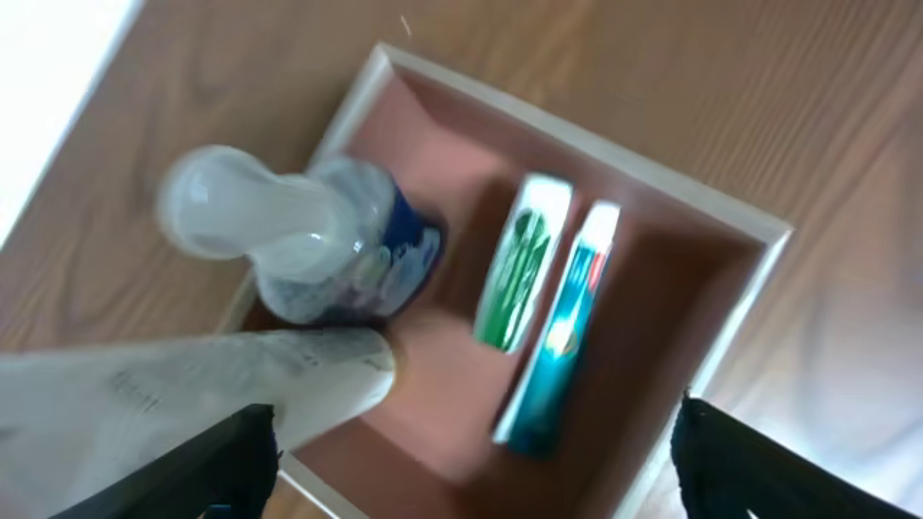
To tow the white tube seen at [217, 388] over to the green tube seen at [522, 260], which way should the robot drag it, right or left?
right
Suppose someone insists the white tube seen at [217, 388] is not closer to the camera than the green tube seen at [522, 260]. Are they right or wrong?
wrong
For a person standing opposite the camera and facing it, which side of the teal tube seen at [560, 353] is the white tube seen at [217, 388] on from their point of view, right or left?
right
